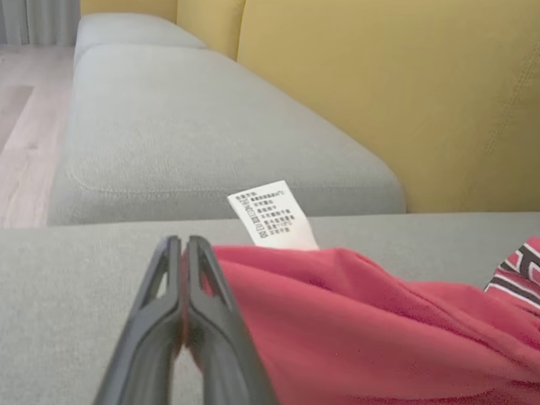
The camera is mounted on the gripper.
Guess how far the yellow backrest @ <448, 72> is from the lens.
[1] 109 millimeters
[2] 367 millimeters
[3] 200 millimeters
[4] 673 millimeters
4
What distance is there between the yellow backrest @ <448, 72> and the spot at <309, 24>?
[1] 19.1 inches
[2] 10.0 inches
1
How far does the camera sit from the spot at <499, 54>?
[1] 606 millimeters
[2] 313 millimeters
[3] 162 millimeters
1
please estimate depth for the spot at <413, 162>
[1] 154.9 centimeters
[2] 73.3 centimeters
2
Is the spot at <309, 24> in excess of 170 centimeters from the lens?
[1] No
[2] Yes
1
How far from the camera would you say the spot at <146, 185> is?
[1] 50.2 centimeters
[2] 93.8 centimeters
1
